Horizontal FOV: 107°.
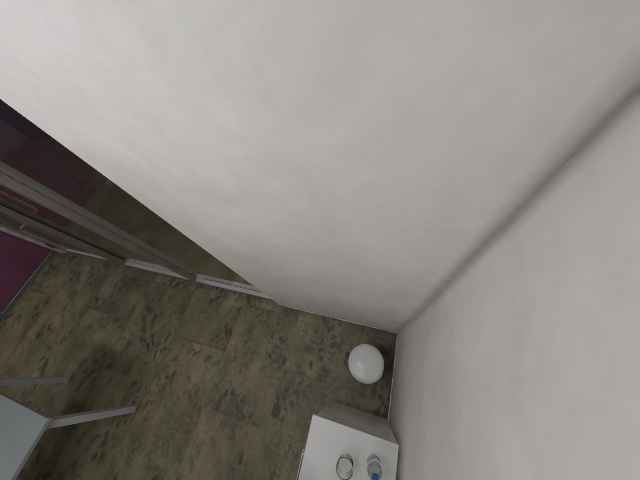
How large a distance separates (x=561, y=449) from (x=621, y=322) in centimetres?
17.0

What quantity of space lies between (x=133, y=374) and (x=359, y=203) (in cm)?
288.1

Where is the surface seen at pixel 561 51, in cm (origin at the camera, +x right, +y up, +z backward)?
(24.4, 19.1, -24.2)

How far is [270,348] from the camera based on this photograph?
218.6 cm

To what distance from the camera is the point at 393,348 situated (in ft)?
6.649

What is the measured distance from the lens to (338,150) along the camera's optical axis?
430 millimetres

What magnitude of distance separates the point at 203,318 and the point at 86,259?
197.2 cm

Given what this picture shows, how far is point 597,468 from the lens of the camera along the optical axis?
0.235 meters

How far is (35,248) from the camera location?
9.841ft

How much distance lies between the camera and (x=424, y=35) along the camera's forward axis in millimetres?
258

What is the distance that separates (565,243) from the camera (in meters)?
0.322

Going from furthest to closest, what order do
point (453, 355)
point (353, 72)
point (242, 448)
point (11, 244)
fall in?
point (11, 244) → point (242, 448) → point (453, 355) → point (353, 72)

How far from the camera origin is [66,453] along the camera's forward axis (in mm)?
2056

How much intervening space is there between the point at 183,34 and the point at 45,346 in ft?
12.558

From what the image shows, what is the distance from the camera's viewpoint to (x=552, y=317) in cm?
32.4

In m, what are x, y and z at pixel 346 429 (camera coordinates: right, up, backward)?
(0.138, -0.984, -1.243)

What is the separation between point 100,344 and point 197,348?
1.110 m

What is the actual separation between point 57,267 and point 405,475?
4294mm

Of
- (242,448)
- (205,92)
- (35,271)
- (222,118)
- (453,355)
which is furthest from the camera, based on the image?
(35,271)

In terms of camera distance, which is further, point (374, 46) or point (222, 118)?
point (222, 118)

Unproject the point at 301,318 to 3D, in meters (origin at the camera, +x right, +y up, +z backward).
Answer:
(-0.175, -0.743, -2.267)

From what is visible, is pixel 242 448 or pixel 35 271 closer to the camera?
pixel 242 448

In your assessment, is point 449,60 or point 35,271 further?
point 35,271
